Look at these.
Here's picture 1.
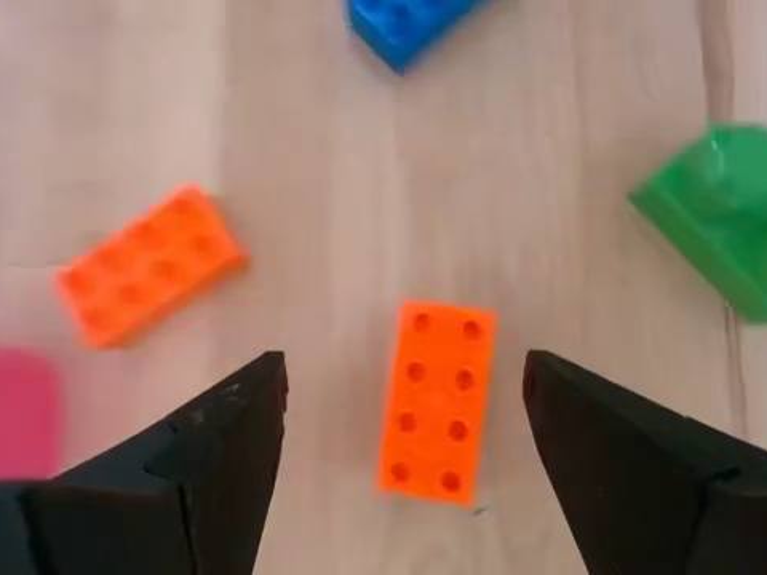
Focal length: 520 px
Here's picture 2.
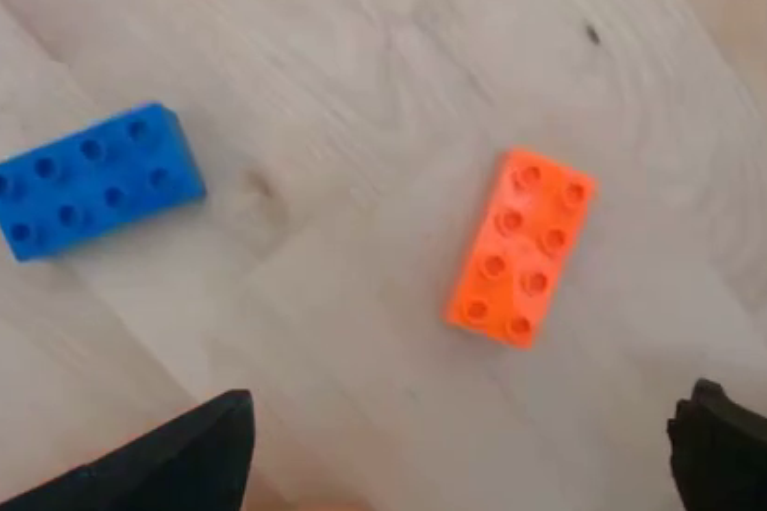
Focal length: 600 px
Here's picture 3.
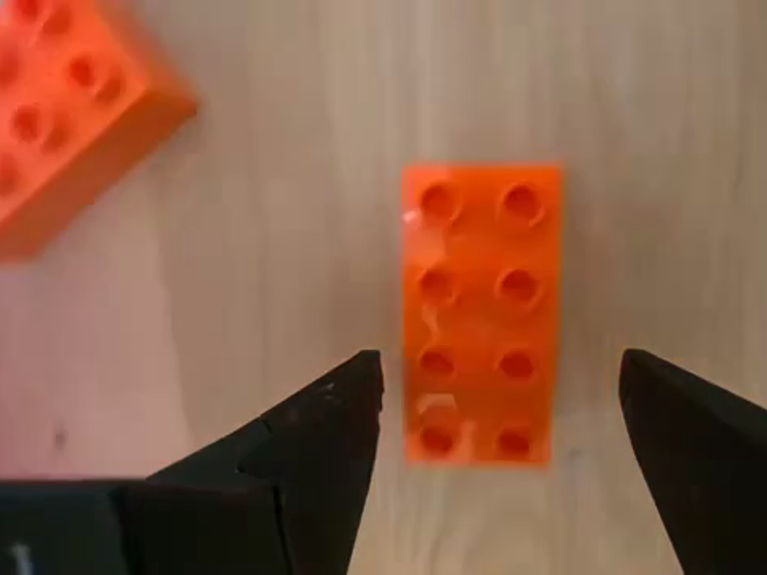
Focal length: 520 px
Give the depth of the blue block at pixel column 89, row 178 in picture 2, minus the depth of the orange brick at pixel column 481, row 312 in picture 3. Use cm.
8.6
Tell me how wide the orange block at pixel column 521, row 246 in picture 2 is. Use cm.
3.3
